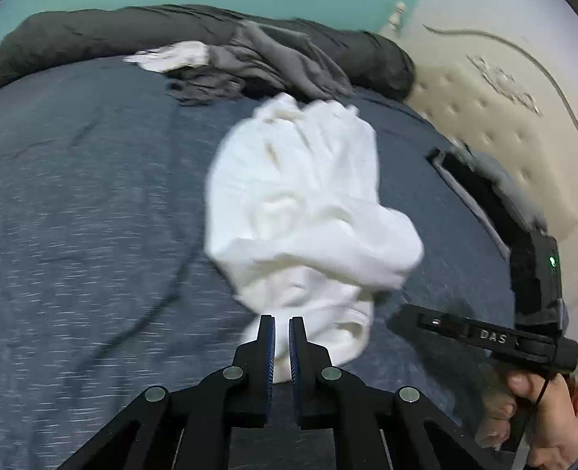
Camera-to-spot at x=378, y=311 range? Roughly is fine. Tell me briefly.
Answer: Depth: 20 centimetres.
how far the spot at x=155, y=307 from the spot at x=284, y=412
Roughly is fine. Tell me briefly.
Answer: Best guess: 11 centimetres.
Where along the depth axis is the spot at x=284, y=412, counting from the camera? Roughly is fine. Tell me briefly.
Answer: Somewhere near 13 centimetres.
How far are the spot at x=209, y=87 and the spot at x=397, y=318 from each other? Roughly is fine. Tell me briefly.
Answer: It's about 47 centimetres.
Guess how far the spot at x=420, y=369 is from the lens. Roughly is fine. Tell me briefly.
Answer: About 18 centimetres.
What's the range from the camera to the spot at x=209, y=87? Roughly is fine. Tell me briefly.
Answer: Estimated at 40 centimetres.
